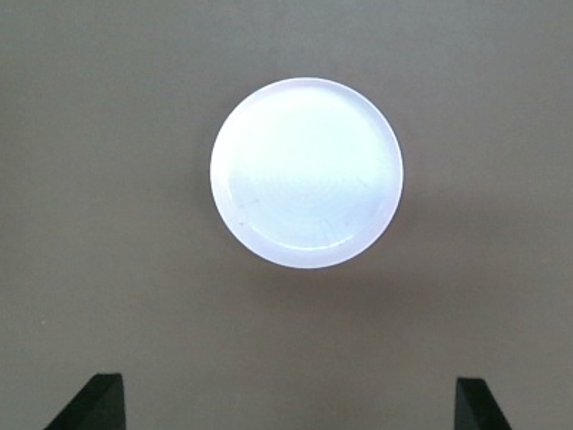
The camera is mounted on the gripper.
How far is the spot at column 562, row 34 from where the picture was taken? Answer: Its depth is about 19.7 inches.
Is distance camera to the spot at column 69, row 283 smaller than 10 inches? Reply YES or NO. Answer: NO
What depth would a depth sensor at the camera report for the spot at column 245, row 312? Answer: Around 23.4 inches.
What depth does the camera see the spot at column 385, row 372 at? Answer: The camera is 23.4 inches from the spot at column 385, row 372.
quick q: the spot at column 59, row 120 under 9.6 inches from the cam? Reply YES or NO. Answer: NO
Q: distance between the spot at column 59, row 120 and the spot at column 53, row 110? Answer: Best guess: 0.4 inches.
